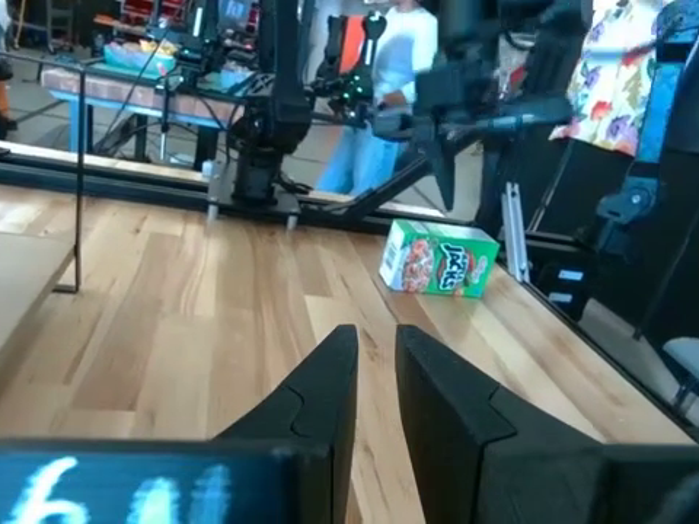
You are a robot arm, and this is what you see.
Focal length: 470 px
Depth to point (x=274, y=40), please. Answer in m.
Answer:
Roughly 0.587m from the viewpoint.
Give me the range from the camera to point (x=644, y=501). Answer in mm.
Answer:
Roughly 37mm.
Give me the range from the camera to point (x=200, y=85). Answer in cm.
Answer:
Its depth is about 167.6cm.
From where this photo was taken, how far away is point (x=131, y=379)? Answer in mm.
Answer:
319mm or so.
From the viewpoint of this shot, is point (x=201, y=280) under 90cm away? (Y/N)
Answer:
Y
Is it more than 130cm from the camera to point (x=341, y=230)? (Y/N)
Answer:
N
